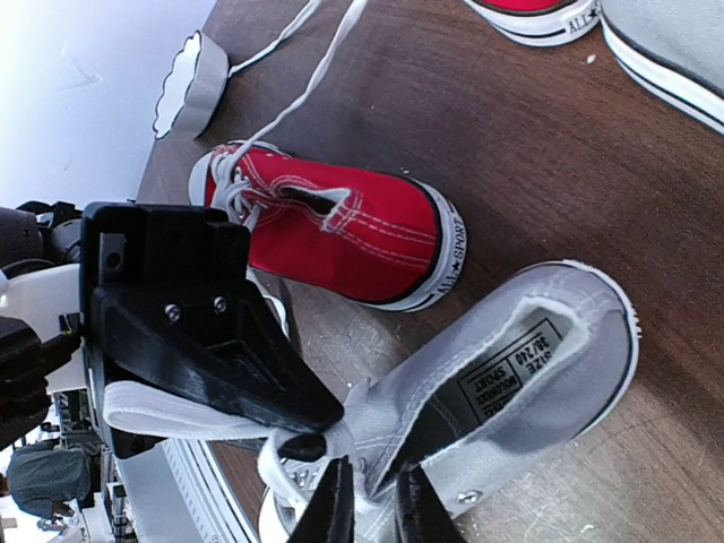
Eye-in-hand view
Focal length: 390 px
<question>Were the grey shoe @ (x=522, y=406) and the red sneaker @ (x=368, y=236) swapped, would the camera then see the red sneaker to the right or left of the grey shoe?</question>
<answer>right</answer>
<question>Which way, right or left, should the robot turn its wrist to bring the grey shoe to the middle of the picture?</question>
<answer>right</answer>
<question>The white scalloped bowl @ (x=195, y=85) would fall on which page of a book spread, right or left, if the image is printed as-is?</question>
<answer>left</answer>
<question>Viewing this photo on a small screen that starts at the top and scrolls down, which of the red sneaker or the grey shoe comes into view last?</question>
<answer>the grey shoe</answer>
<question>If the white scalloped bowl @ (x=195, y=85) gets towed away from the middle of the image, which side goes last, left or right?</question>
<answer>right</answer>
